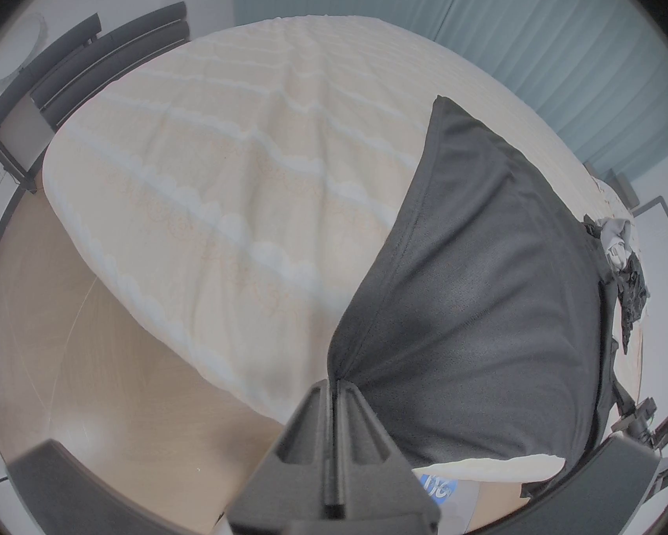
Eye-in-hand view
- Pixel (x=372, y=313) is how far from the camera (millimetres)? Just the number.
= 107
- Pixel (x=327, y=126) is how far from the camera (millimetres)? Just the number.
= 168
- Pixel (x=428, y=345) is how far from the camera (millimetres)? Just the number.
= 107
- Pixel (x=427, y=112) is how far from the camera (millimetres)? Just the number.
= 223
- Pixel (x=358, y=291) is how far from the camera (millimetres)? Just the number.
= 113
